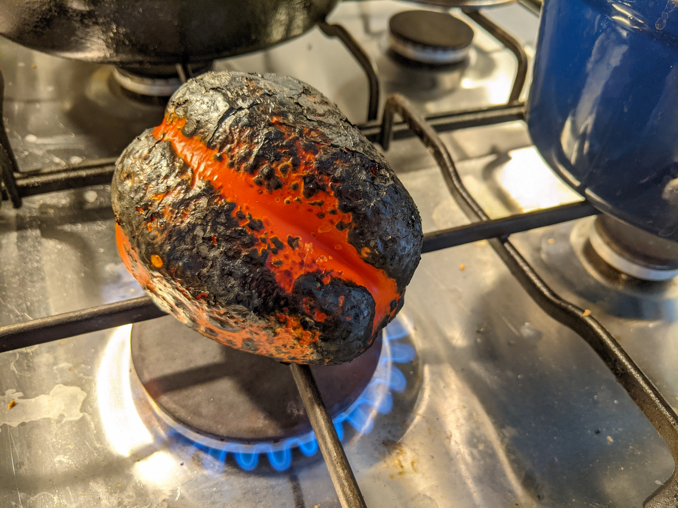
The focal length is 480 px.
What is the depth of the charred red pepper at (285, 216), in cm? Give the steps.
Endpoints: (114, 216), (420, 218)
Real size: about 8.4 cm
Apparent size = sqrt((420 - 114)^2 + (218 - 216)^2) = 306 px
Distance from the camera = focal length * real size / apparent size = 480 * 8.4 / 306 = 13.2 cm
